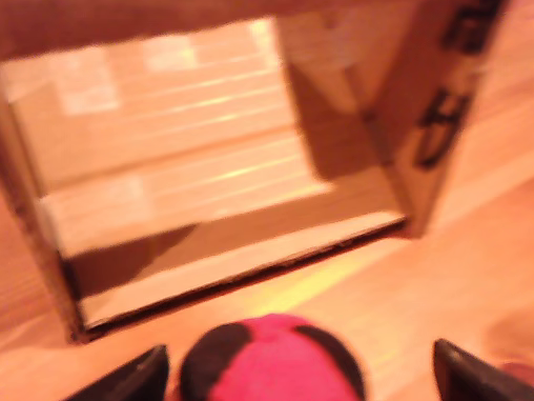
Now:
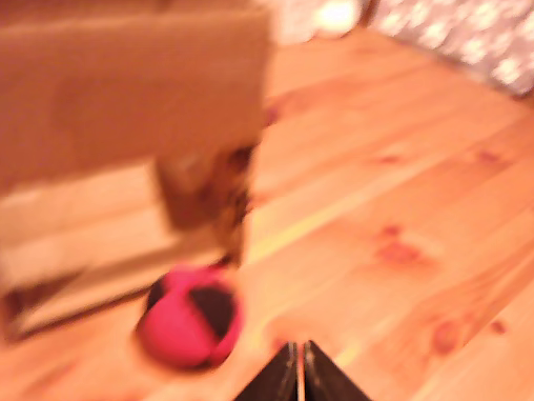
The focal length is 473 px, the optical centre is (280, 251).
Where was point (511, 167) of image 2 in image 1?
out of view
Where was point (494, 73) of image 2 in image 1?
out of view
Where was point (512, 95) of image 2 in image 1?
out of view
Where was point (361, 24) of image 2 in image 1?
out of view
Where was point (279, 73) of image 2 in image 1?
out of view
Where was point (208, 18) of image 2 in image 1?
out of view
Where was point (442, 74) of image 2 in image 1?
out of view
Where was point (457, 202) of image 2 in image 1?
out of view
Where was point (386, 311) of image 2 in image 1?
out of view
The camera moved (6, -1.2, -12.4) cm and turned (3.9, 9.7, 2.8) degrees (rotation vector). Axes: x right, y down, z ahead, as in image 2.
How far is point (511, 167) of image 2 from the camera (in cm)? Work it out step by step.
Match in image 1: out of view, so can't triangulate
Depth by eye ≈ 48.3 cm
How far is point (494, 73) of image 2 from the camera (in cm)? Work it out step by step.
Match in image 1: out of view, so can't triangulate
Depth by eye ≈ 63.4 cm
